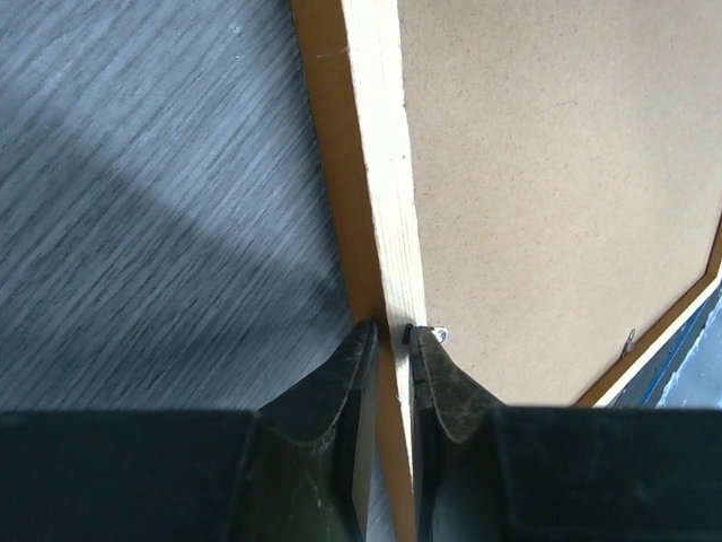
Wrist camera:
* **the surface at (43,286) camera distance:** 10.1 cm.
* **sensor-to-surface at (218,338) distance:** 13.0 cm.
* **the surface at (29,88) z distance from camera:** 8.9 cm.
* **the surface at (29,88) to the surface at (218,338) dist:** 6.8 cm.
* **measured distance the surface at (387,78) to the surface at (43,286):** 8.3 cm.
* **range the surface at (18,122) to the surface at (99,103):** 1.3 cm.
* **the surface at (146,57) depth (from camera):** 9.7 cm.
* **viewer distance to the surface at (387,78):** 10.8 cm.
